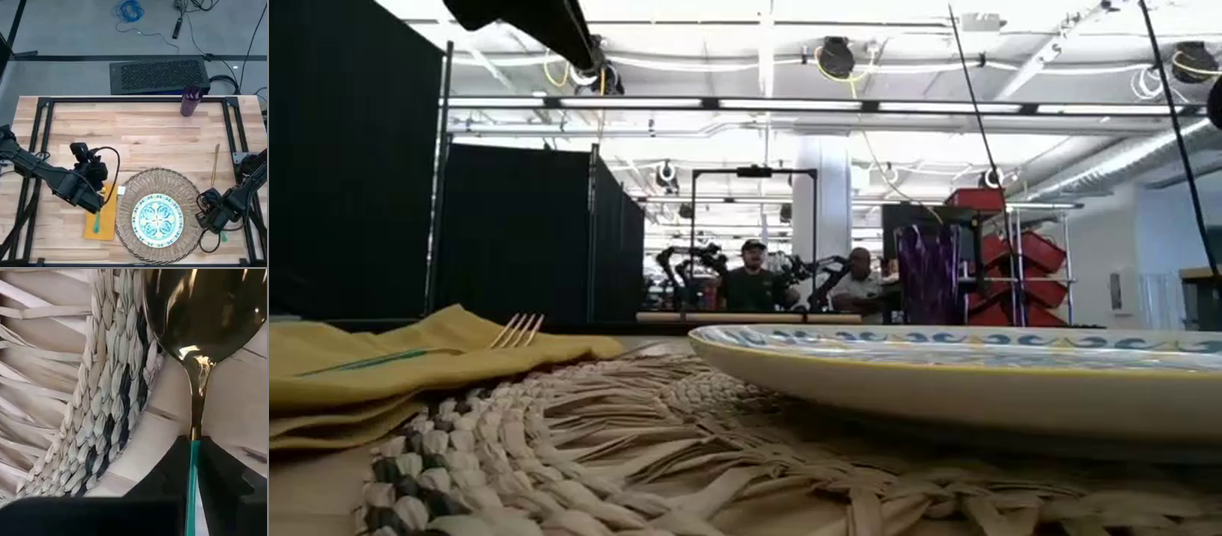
The gold-bowled spoon at 208,302 sideways from the fingers: how far in centimeters? Answer: 0.2 cm to the right
In the gripper's frame of reference, is the gold-bowled spoon at 208,302 up or down from the jaws' axis, and how much in centimeters? Answer: 5.9 cm up
